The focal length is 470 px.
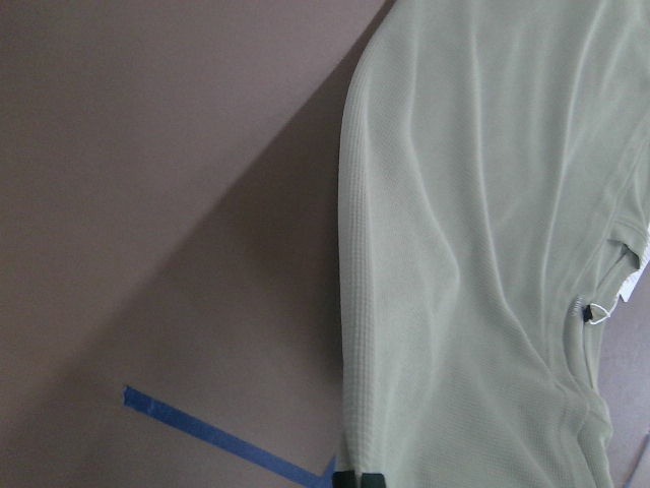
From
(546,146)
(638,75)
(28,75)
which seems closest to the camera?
(28,75)

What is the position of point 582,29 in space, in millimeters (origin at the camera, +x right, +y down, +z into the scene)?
(219, -185, 401)

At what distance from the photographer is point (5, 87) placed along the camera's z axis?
219 mm

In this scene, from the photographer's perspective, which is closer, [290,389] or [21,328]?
[21,328]

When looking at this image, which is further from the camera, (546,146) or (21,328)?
(546,146)

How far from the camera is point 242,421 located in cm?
28.2

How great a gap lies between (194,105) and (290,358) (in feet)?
0.53

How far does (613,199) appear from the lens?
1.491 ft

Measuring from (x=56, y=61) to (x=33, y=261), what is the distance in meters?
0.10

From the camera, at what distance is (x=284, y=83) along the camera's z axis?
282mm

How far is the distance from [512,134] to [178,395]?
0.31 metres

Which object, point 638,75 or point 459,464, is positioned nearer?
point 459,464

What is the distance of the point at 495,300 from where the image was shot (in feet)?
1.22

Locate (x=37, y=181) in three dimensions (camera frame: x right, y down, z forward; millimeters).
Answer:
(-140, -32, 228)

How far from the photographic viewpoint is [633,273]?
48.8cm

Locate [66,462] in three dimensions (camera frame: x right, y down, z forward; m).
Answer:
(-0.130, 0.108, 0.236)

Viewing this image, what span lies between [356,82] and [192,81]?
10.2cm

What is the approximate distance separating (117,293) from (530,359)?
12.85 inches

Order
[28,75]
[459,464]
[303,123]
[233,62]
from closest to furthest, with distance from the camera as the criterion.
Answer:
[28,75] < [233,62] < [303,123] < [459,464]

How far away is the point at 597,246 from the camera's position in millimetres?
450

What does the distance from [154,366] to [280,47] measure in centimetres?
19.5

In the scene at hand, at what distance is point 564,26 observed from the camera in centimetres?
38.9

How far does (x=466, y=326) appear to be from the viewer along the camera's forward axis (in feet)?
1.19
